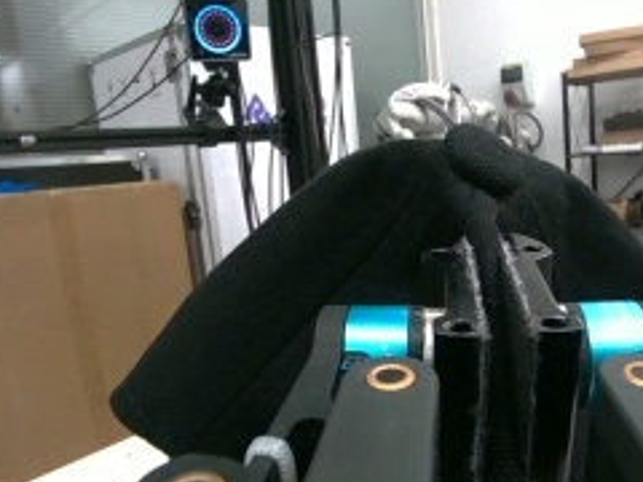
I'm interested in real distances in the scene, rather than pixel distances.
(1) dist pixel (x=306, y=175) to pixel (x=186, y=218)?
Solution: About 0.76 metres
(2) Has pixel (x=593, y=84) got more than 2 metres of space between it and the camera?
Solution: Yes
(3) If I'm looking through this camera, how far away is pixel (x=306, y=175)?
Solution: About 1.49 metres
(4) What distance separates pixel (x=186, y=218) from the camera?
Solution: About 2.11 metres
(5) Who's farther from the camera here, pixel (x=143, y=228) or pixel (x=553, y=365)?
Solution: Pixel (x=143, y=228)
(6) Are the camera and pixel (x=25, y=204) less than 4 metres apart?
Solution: Yes
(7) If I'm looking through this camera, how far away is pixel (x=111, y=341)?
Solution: About 1.93 metres
